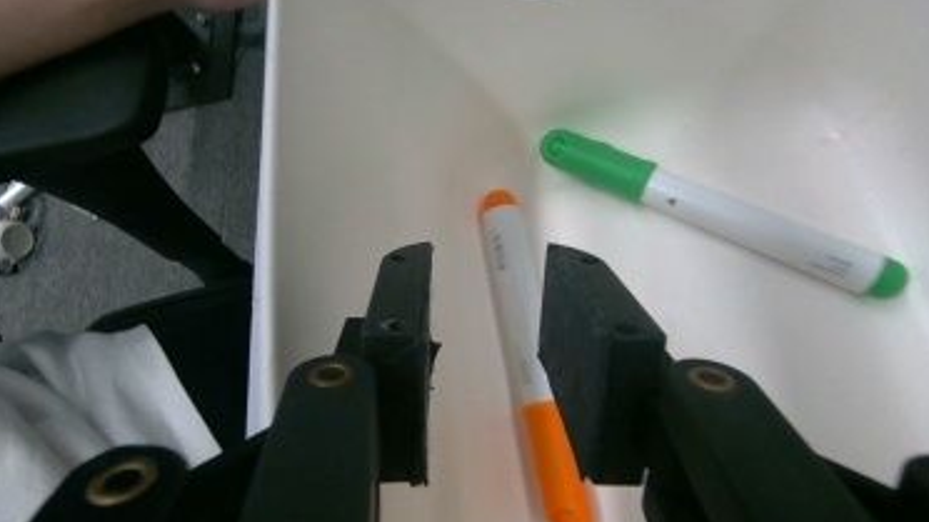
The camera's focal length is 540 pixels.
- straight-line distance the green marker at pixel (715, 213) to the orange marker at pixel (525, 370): 9.4cm.
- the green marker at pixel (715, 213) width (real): 1.5cm.
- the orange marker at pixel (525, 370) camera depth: 19.9cm.
